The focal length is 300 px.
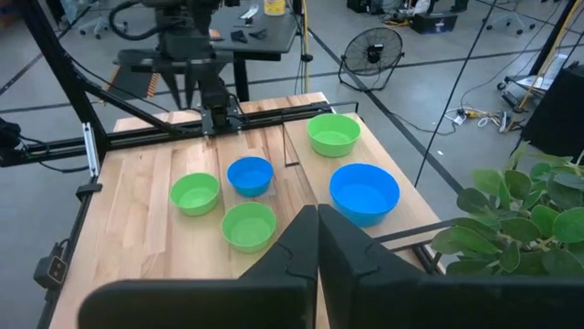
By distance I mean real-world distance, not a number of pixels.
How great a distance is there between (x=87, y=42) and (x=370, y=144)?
4671mm

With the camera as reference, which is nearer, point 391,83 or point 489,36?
point 391,83

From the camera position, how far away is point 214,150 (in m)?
0.905

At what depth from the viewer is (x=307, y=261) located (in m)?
0.065

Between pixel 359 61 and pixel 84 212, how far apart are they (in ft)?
8.916

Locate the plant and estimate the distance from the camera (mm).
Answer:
[520,219], 230 mm

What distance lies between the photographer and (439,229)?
47.1cm

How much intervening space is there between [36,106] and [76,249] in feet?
9.490

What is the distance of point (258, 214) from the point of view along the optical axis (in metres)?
0.695

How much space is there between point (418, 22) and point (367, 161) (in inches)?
172.52

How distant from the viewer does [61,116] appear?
258.5 cm

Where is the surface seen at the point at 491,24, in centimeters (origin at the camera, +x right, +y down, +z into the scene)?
(299.5, -210.9, 434.4)

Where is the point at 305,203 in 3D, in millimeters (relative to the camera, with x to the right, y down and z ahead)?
(39, 92, 745)

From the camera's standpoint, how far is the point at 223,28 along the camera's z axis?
4.247 ft

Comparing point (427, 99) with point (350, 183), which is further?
point (427, 99)

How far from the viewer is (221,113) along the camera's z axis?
93.3 centimetres

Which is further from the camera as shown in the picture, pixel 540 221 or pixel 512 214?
pixel 512 214

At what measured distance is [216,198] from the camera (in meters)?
0.725
